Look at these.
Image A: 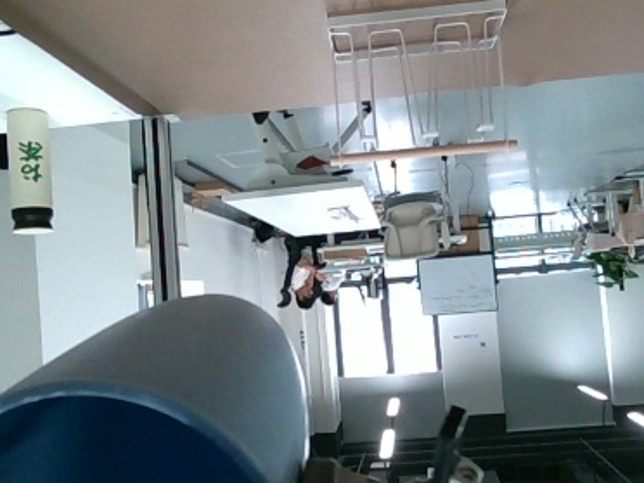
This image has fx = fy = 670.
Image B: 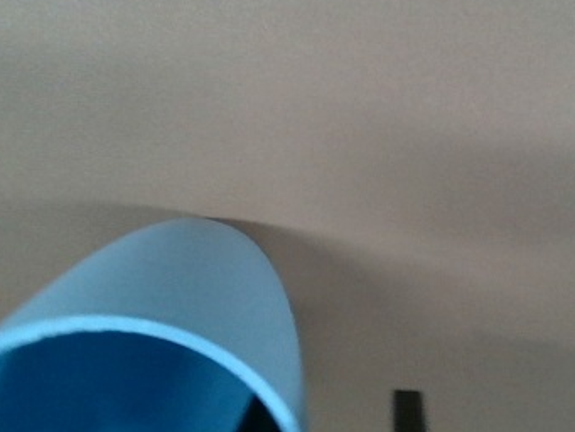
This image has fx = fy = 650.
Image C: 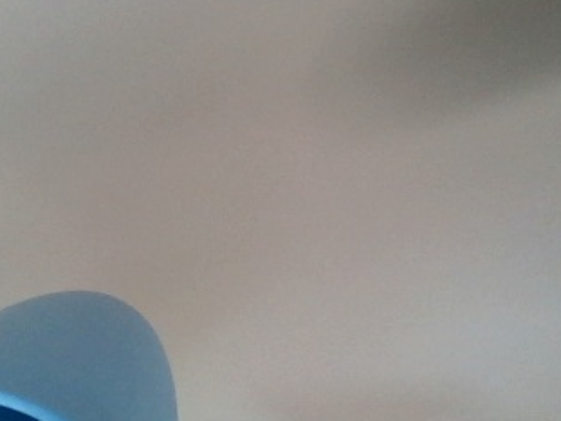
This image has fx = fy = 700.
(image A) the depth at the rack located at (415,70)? ~103.2 cm
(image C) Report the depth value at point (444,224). ~45.2 cm
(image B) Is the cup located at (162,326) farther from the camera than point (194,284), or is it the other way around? point (194,284)
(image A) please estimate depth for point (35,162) ~118.0 cm
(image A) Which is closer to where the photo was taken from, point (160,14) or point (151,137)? point (160,14)
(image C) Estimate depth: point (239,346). ~56.8 cm
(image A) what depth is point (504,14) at ~84.9 cm
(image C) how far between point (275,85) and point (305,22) ~4.3 cm
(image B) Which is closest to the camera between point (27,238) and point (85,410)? point (85,410)
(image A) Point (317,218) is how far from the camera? ~298.4 cm
